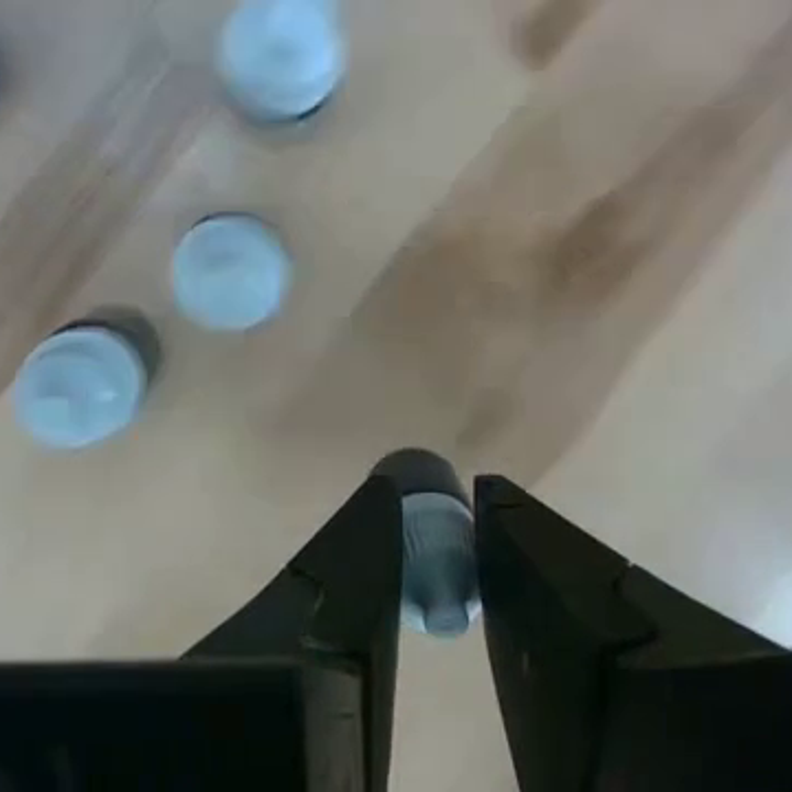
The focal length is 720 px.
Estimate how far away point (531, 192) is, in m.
0.149
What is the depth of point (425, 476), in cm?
12.6
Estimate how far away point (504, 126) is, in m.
0.145
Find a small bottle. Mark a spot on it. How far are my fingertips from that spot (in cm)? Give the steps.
Where the fingertips would meet: pixel (449, 515), depth ≈ 10.9 cm
Small bottle: pixel (280, 40), depth ≈ 9.5 cm
Forward = object depth - fingertip depth = 9.5 - 10.9 = -1.4 cm
Right of the fingertips ≈ -2.4 cm
Down from the fingertips ≈ -6.6 cm
Straight-line distance = sqrt(forward^2 + right^2 + down^2) = sqrt((-1.4)^2 + (-2.4)^2 + (-6.6)^2) = 7.2 cm
